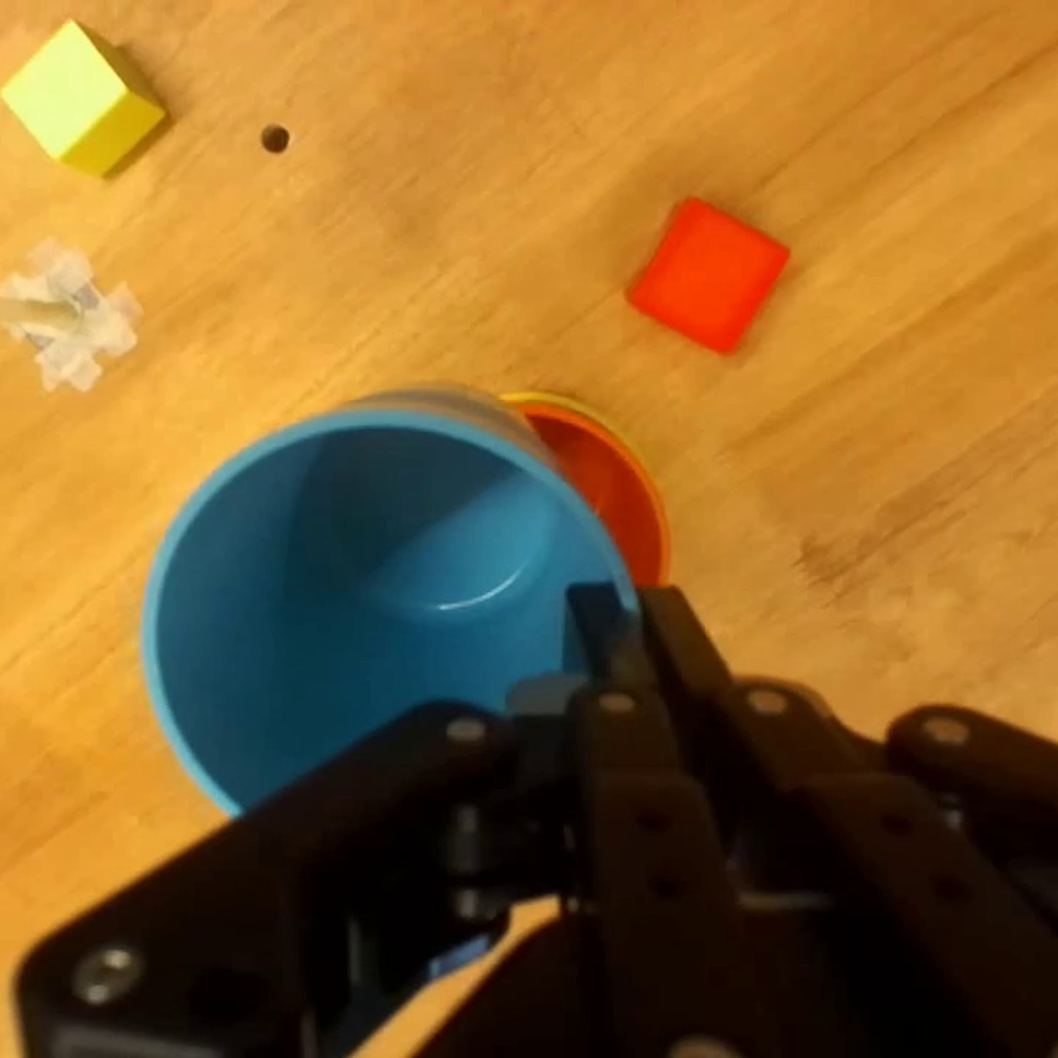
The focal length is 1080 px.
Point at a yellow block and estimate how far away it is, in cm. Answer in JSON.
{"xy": [81, 99], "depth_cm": 34.1}
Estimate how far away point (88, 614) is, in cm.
42.1
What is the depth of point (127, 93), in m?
0.34
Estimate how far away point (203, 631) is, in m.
0.19
